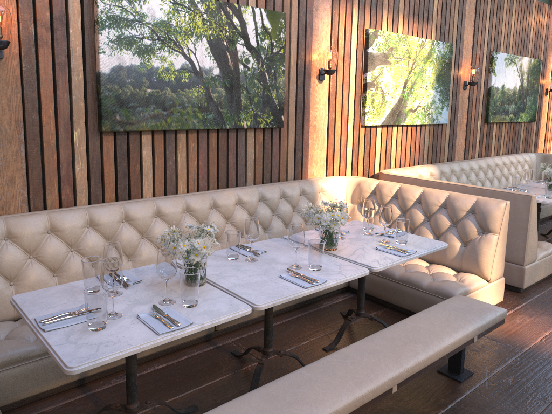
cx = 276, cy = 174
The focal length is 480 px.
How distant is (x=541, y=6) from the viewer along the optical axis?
756 centimetres

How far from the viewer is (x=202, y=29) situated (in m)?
3.64

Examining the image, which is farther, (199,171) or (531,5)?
(531,5)

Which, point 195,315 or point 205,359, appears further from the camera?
point 205,359

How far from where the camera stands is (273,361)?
9.56 ft

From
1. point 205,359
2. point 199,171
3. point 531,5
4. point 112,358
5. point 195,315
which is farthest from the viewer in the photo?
point 531,5

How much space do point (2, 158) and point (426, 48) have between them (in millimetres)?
4558

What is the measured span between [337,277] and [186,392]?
40.9 inches

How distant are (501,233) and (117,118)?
115 inches

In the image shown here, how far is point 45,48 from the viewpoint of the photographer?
300cm

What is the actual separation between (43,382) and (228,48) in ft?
8.55

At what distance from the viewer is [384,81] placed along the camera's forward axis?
203 inches

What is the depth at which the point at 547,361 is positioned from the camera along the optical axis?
2974mm

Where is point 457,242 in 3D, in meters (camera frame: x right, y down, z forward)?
(1.44, 0.54, 3.77)

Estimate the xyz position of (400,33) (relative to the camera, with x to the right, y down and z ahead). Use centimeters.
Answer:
(139, -158, 532)

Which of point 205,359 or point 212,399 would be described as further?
point 205,359

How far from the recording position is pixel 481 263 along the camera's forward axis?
3592 millimetres

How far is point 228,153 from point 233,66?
72cm

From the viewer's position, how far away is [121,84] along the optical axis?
3279 millimetres

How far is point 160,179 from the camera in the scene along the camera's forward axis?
11.9ft

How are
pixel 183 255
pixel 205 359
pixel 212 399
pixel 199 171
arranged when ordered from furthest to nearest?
pixel 199 171
pixel 205 359
pixel 212 399
pixel 183 255

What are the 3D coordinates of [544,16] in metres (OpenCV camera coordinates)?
(4.34, -2.55, 7.70)

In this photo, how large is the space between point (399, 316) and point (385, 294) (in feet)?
0.67
